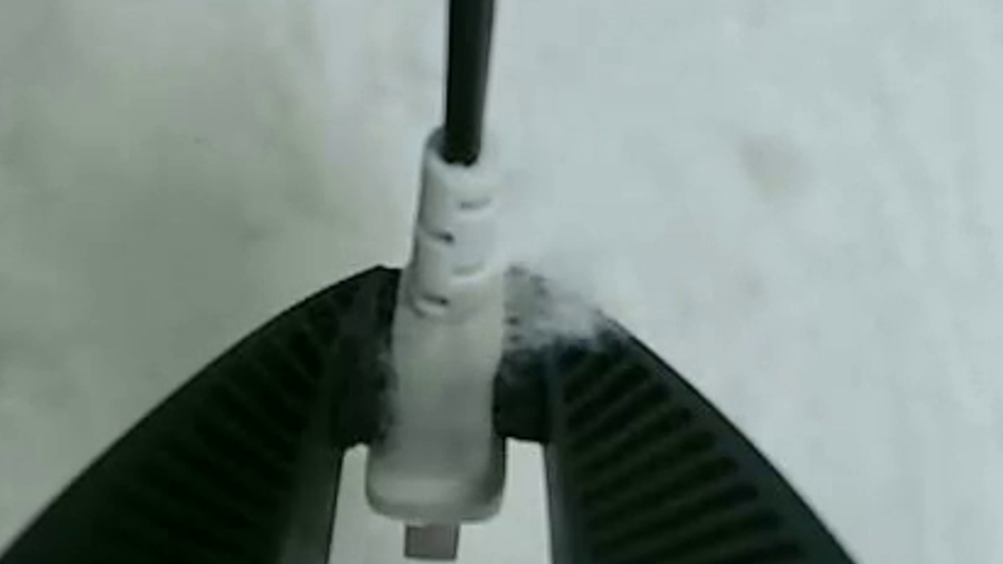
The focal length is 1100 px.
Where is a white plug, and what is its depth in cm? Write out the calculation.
Pixel: (440, 457)
Endpoints: (391, 333), (503, 333)
Size in the image = 503 - 391 = 112 px
Actual size ~ 1.2 cm
Distance = focal length * actual size / size in the image = 1100 * 1.2 / 112 = 11.8 cm
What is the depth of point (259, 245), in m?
0.167
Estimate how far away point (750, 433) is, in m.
0.163
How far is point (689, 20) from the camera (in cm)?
16.9
